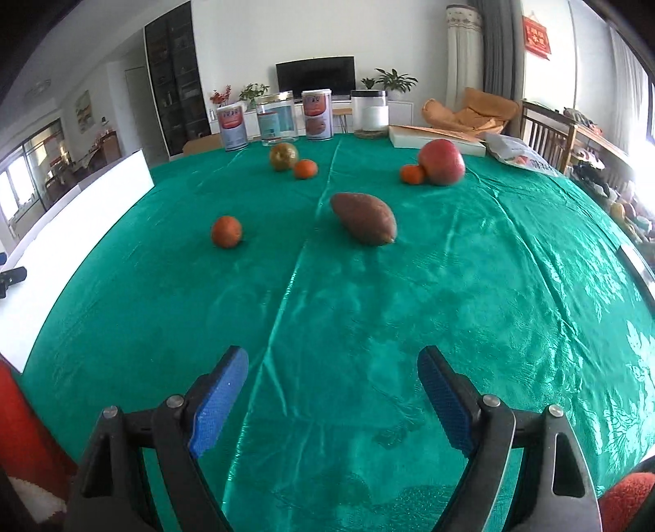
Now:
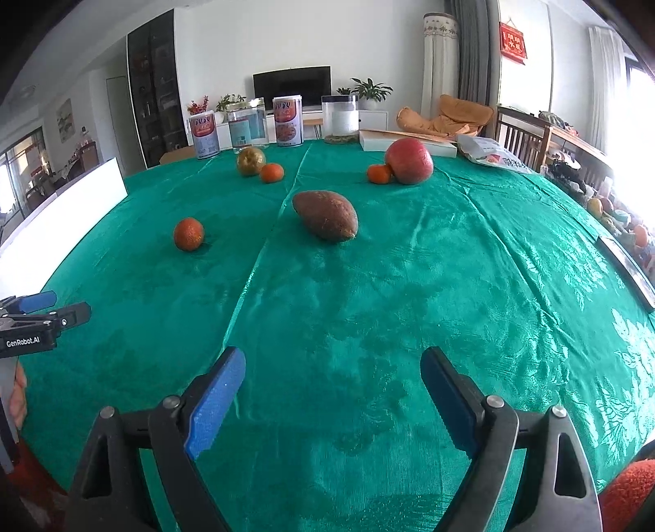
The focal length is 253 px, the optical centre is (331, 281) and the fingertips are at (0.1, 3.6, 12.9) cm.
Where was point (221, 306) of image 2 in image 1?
[264, 307]
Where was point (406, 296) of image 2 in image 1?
[440, 302]
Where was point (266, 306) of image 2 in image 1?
[310, 308]
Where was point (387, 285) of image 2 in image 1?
[424, 291]
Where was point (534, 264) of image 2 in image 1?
[558, 273]
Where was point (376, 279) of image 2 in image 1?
[413, 284]
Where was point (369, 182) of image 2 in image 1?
[402, 182]
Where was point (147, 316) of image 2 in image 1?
[188, 313]
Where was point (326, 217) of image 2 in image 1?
[365, 222]
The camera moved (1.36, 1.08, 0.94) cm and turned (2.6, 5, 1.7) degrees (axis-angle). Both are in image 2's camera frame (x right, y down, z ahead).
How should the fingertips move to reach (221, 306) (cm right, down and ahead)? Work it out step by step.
Same point in image 1: (264, 307)
Lens distortion: too large to triangulate
Depth ≈ 16.5 cm
Right of the camera ≈ -7.7 cm
Down from the camera ≈ 1.7 cm
From the fingertips = (right, down, depth) - fingertips = (-7.7, 1.7, 16.5) - (0.1, 3.6, 12.9) = (-7.8, -1.9, 3.6) cm
Between the fingers? no
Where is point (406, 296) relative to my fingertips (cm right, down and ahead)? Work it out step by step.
Same point in image 1: (440, 302)
Lens distortion: small
Corrected for the turn = (440, 302) rotated by (-2.6, -5, -1.7) degrees = (416, 310)
Shift in y = 310 - 296 = 14 px
Pixels from centre = 310 - 281 = 29 px
Depth = (focal length * move down - pixels from centre * move ahead) / shift = (253 * 1.08 - 29 * 0.94) / 14 = (273.24 - 27.26) / 14 = 245.98 / 14 = 17.6 cm
Right of the camera ≈ 5.4 cm
Down from the camera ≈ 1.0 cm
From the fingertips = (right, down, depth) - fingertips = (5.4, 1.0, 17.6) - (0.1, 3.6, 12.9) = (5.3, -2.6, 4.7) cm
Between the fingers? no
